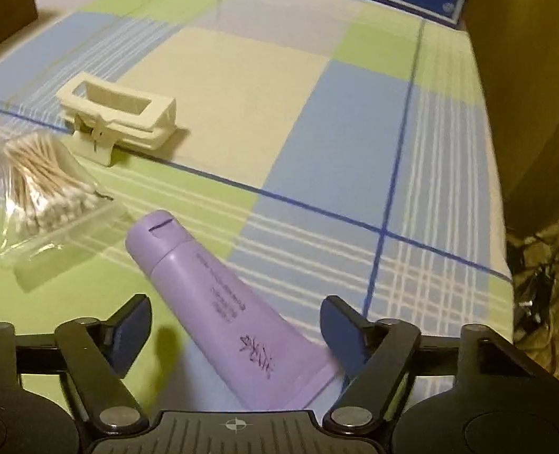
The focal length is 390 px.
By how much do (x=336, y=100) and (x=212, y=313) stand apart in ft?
0.662

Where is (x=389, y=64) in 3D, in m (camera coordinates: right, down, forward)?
(0.107, -0.151, 0.341)

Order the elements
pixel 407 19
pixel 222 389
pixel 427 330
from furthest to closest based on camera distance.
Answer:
1. pixel 407 19
2. pixel 427 330
3. pixel 222 389

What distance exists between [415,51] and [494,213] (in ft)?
0.682

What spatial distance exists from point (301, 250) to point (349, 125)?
11.5 cm

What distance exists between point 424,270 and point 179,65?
24.4 cm

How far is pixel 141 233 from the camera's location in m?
0.175

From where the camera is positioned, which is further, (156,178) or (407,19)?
(407,19)

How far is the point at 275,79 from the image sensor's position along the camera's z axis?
0.989ft

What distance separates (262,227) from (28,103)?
0.715 feet

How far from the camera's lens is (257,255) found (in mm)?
207

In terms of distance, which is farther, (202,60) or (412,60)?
(412,60)

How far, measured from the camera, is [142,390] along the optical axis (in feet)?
0.514

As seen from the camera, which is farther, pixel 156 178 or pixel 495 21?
pixel 495 21

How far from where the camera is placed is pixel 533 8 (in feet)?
1.431

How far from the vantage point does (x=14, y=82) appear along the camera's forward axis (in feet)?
0.896

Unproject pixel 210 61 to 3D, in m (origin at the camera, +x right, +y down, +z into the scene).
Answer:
(-0.056, -0.139, 0.309)

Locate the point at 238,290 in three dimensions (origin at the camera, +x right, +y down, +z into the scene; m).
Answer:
(-0.018, 0.028, 0.171)

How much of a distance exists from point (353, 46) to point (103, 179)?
0.265m

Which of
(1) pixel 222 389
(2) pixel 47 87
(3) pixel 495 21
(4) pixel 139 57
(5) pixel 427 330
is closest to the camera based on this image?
(1) pixel 222 389

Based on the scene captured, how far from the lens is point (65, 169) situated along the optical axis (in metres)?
0.202

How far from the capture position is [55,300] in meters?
0.174

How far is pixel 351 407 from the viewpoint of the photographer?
6.3 cm
